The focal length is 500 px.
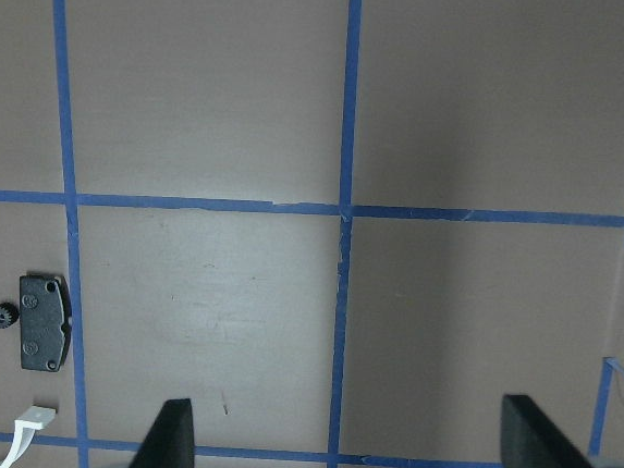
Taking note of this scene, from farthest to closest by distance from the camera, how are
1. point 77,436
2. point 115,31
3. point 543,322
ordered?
point 77,436, point 543,322, point 115,31

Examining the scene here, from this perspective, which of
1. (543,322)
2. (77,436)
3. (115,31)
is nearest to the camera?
(115,31)

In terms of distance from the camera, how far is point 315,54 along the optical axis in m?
0.408

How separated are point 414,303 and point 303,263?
0.104 meters

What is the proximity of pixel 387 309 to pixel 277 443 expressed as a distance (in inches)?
6.63

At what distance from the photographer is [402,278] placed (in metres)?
0.445

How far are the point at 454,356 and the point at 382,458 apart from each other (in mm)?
121

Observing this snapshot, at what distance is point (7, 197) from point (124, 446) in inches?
10.15

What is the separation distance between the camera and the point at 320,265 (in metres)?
0.444

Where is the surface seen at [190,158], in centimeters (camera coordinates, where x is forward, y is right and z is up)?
(42.8, -10.4, 6.5)

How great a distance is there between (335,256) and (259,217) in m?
0.075

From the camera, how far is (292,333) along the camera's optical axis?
45.9 centimetres

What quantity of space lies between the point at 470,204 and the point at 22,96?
0.390 m

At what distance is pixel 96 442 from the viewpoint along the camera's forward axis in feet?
1.599

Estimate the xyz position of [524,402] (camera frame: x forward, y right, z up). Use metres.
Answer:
(0.139, 0.058, -0.046)

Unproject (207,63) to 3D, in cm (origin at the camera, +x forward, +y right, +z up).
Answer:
(41.2, -8.6, 14.0)

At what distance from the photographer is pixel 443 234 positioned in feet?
1.428

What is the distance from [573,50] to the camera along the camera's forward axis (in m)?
0.401

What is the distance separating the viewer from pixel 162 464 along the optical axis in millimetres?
116

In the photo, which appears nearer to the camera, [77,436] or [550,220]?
[550,220]

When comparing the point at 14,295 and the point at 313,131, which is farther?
the point at 14,295

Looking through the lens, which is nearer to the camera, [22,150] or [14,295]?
[22,150]

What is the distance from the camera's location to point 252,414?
18.76 inches
